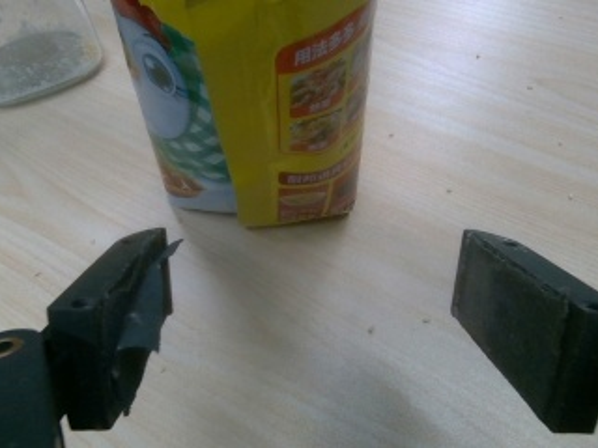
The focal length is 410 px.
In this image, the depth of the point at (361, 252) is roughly 16 centimeters.
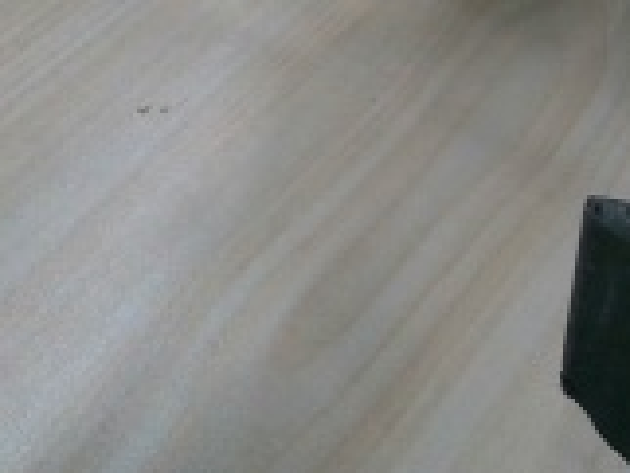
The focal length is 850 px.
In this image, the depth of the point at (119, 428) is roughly 13 centimeters.
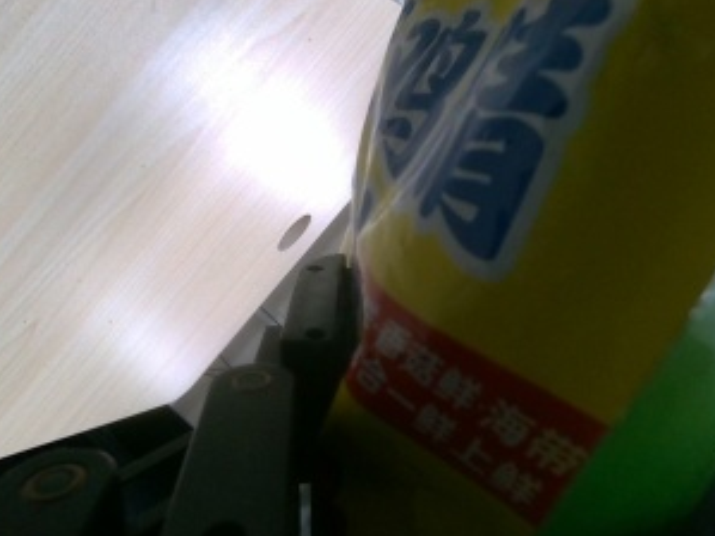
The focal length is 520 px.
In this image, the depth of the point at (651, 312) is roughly 5 centimeters.
